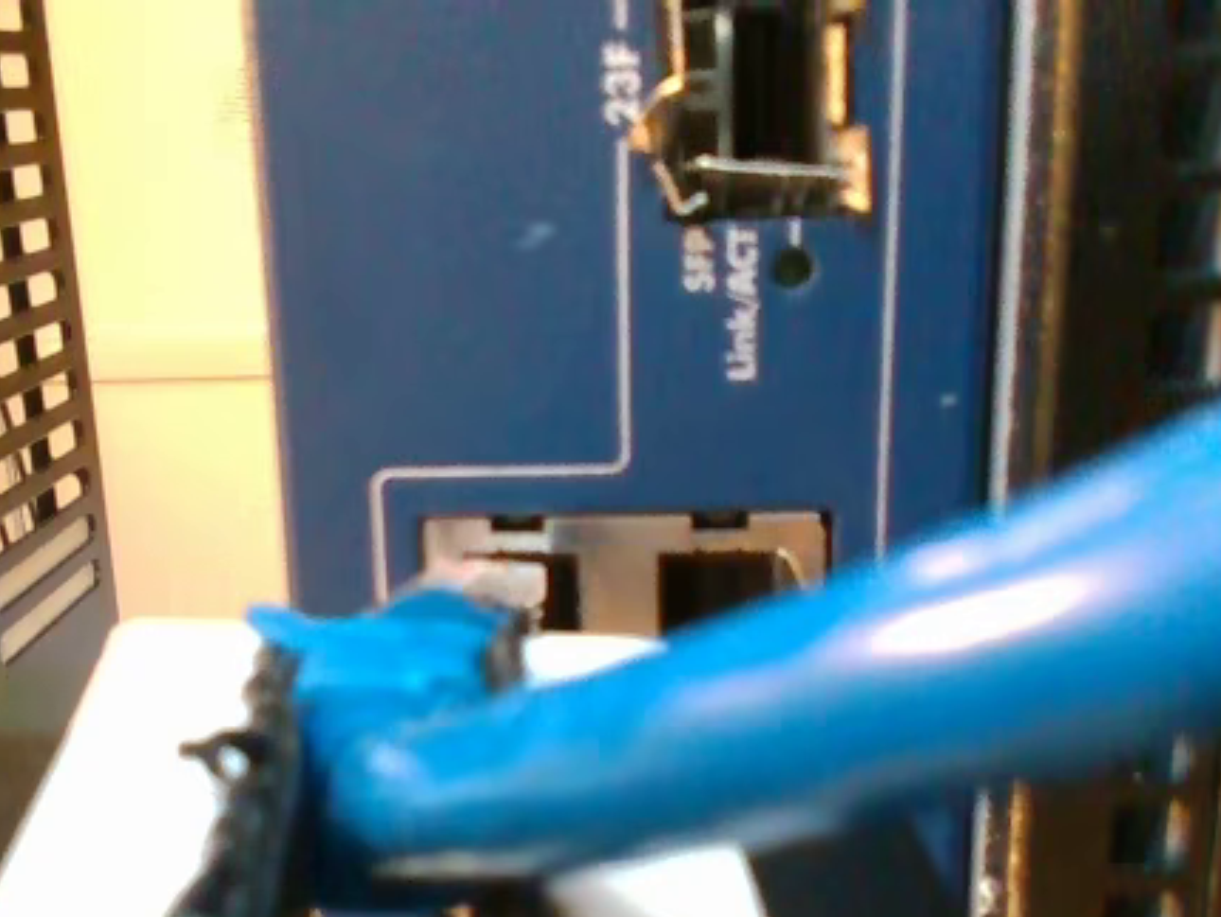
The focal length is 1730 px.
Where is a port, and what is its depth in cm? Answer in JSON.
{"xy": [748, 134], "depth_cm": 10.4}
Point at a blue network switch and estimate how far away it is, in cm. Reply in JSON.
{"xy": [509, 342], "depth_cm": 11.1}
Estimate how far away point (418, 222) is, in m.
0.11
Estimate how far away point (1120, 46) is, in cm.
9.1
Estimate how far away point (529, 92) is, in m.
0.11
